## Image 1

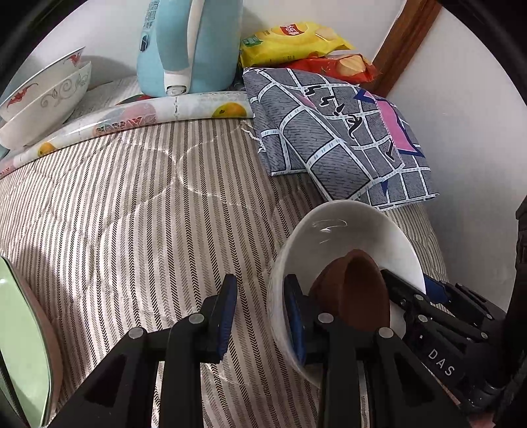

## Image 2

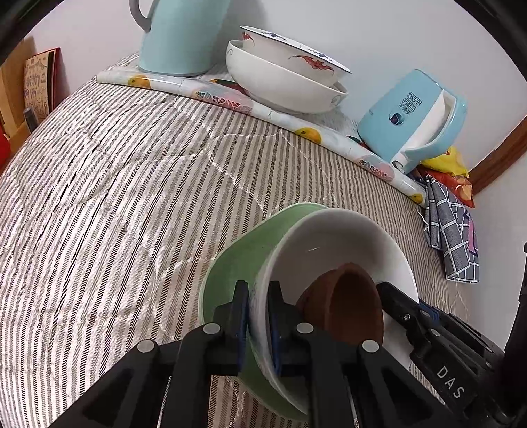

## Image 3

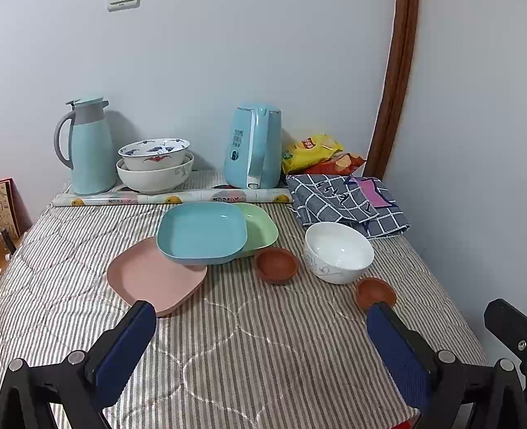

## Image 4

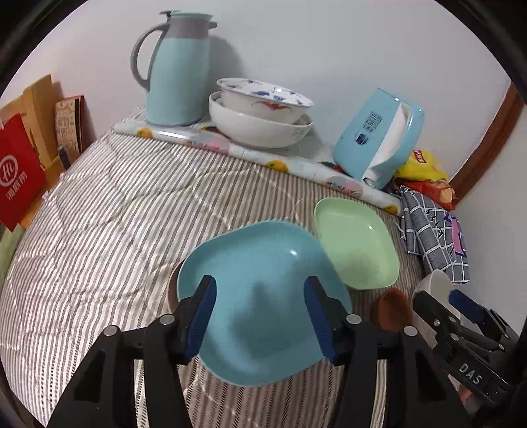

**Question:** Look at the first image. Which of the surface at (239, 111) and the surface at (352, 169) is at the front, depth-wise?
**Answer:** The surface at (352, 169)

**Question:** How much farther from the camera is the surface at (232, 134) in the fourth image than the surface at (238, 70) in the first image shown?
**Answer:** 75 millimetres

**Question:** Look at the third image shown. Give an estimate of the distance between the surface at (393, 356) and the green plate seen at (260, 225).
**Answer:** 429 millimetres

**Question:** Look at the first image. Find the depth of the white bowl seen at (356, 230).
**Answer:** 138 millimetres

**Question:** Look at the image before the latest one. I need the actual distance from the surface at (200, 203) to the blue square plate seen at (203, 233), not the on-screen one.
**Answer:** 62 millimetres

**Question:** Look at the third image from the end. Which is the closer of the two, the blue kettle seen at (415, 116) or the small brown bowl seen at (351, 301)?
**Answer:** The small brown bowl

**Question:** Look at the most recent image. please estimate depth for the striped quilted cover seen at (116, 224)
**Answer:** 206 millimetres

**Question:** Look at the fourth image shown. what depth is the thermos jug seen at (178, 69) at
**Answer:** 247 millimetres

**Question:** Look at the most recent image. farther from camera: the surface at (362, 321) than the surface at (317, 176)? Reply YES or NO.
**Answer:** NO

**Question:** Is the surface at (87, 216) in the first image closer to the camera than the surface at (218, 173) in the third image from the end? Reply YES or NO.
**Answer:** YES

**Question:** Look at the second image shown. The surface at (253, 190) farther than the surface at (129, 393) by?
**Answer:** 169 millimetres

